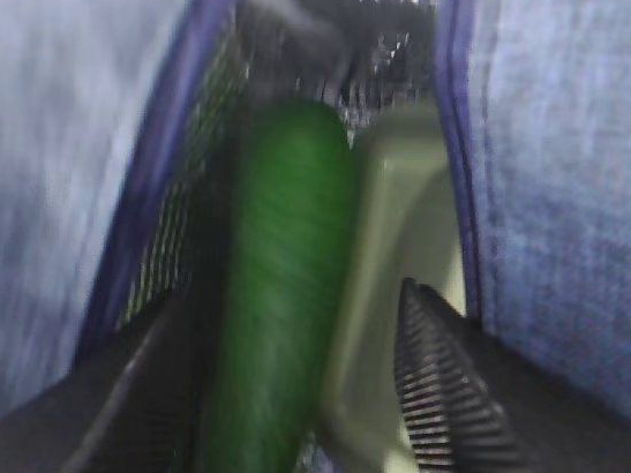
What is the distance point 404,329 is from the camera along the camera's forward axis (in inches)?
4.46

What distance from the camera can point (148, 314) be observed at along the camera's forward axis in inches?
4.01

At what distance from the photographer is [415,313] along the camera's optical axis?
0.349ft

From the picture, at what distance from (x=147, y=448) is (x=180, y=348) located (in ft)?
0.071

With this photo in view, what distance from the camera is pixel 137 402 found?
8.6 centimetres

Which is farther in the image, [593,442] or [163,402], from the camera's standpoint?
[163,402]

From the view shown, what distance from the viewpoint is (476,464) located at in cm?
7.8

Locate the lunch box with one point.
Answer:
(399, 239)

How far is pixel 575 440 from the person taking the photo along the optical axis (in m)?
0.069

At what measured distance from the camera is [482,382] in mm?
82

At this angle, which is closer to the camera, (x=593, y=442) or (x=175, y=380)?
(x=593, y=442)

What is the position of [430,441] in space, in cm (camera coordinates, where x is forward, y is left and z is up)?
(10.1, -2.0, -3.5)

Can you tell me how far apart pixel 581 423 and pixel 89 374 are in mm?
67

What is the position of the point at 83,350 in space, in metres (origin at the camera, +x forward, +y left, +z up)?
(0.103, 0.042, -0.020)

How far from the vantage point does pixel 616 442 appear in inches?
2.71
